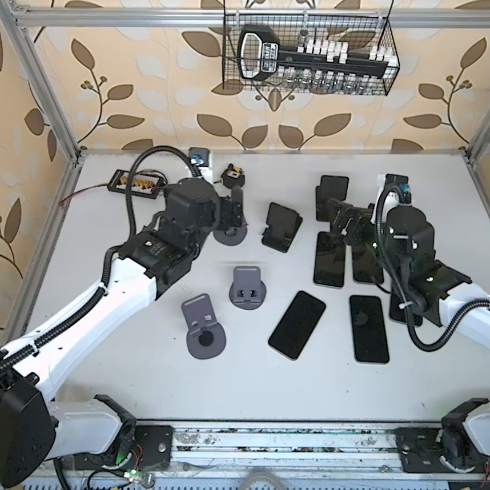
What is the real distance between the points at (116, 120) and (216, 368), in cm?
72.1
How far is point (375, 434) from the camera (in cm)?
77.4
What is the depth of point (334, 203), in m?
0.79
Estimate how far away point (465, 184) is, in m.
1.16
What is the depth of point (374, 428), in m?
0.78
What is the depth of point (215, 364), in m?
0.87
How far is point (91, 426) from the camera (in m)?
0.58
